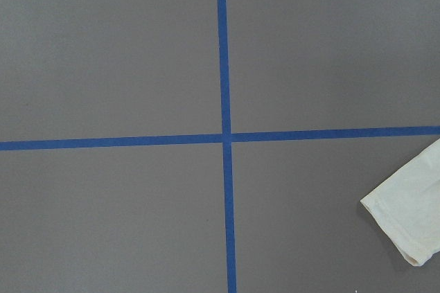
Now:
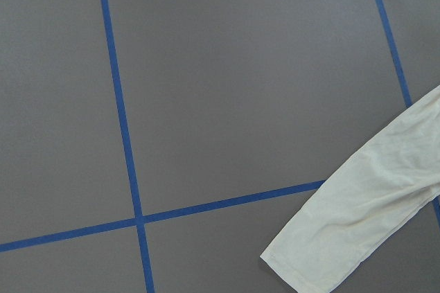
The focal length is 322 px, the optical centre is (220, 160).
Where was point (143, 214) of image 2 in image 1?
[232, 132]
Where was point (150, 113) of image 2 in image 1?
[255, 13]
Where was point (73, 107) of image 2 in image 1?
out of view
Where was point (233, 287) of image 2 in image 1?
[323, 229]
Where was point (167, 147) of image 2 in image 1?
[270, 57]
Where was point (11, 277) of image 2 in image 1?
[80, 177]
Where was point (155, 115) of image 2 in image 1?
[262, 16]
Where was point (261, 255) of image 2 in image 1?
[362, 200]
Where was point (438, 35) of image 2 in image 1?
out of view
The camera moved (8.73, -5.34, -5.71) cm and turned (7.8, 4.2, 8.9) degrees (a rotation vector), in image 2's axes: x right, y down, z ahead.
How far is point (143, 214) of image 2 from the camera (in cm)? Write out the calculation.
In image 1: (232, 132)
Lens distortion: small
Corrected for the turn = (232, 132) rotated by (-7.8, -4.2, -8.9) degrees = (207, 176)
Disparity in x = 207 − 143 = 64 px
Pixels from centre = 207 − 220 = -13 px
Depth = (focal length × move right − pixels from centre × move ahead) ÷ disparity = (322 × 8.73 − (-13) × (-5.71)) ÷ 64 = (2811.06 − 74.23) ÷ 64 = 2736.83 ÷ 64 = 42.8 cm
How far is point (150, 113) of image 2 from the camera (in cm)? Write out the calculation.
In image 1: (255, 13)
Lens distortion: small
Corrected for the turn = (255, 13) rotated by (-7.8, -4.2, -8.9) degrees = (212, 62)
Disparity in x = 212 − 150 = 62 px
Pixels from centre = 212 − 220 = -8 px
Depth = (focal length × move right − pixels from centre × move ahead) ÷ disparity = (322 × 8.73 − (-8) × (-5.71)) ÷ 62 = (2811.06 − 45.68) ÷ 62 = 2765.38 ÷ 62 = 44.6 cm
